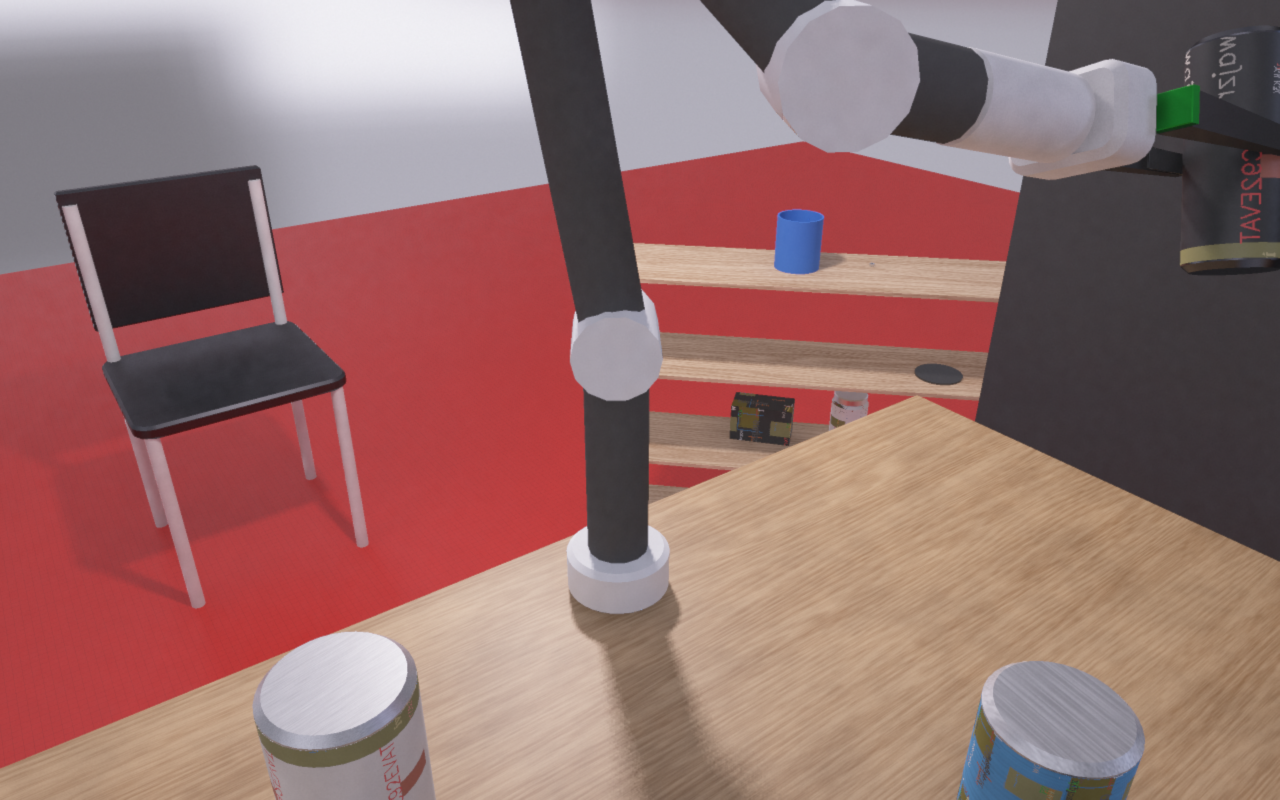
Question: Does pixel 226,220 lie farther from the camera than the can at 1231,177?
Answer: yes

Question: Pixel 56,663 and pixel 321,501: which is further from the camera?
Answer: pixel 321,501

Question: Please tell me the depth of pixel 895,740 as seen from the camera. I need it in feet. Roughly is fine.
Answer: around 2 ft

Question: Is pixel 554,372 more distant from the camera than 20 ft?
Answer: no

